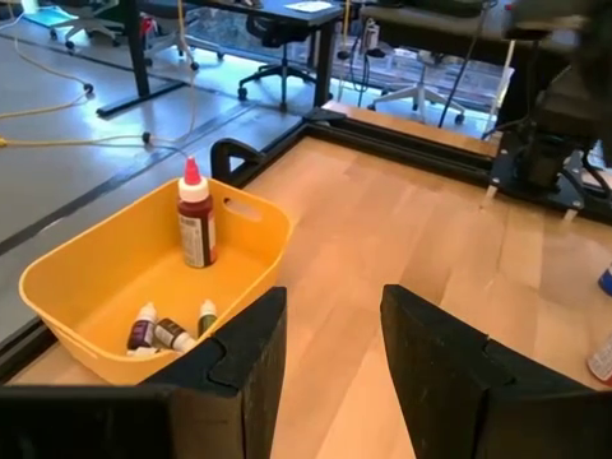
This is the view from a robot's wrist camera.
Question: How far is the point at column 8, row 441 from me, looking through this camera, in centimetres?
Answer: Looks like 3.4cm.

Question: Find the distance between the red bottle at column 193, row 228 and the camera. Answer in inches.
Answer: Maybe 16.0in.

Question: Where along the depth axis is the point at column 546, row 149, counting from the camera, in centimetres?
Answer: It's roughly 55.4cm from the lens.

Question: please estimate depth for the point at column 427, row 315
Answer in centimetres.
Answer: Maybe 8.6cm.

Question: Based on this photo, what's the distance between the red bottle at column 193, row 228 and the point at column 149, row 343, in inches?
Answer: Roughly 4.6in.

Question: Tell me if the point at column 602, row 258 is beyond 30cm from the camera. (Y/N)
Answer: Y

